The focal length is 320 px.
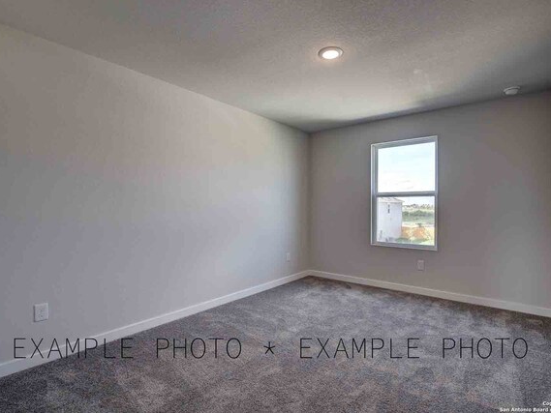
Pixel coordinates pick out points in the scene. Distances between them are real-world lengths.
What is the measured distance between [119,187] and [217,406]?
1916mm

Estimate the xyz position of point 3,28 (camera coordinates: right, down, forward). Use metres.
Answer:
(-1.83, -1.20, 2.18)

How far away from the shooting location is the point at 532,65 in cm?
275

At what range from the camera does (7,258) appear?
2187 millimetres

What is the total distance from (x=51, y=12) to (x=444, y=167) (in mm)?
4052

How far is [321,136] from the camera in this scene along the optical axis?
5.11 m

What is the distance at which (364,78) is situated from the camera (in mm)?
3049

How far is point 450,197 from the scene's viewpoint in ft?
12.9

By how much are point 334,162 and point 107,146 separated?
321 centimetres

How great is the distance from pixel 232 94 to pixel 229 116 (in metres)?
0.42

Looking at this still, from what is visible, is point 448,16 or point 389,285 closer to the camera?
point 448,16

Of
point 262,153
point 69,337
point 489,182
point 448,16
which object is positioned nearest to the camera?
point 448,16

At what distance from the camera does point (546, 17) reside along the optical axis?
2081 mm

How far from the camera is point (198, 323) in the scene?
3.13m

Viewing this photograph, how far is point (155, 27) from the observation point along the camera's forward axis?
2203 millimetres

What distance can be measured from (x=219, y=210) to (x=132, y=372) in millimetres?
1899

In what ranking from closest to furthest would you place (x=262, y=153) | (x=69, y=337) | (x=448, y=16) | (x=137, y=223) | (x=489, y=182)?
(x=448, y=16) < (x=69, y=337) < (x=137, y=223) < (x=489, y=182) < (x=262, y=153)

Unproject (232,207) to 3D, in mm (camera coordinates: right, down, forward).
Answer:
(-514, 12, 3904)

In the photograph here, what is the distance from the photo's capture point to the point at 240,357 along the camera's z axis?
2434 millimetres

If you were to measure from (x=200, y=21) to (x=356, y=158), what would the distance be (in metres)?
3.12

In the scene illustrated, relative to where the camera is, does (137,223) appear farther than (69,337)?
Yes

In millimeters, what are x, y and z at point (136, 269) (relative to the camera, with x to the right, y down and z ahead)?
(-1263, 570, 2931)

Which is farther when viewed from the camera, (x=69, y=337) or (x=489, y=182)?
(x=489, y=182)
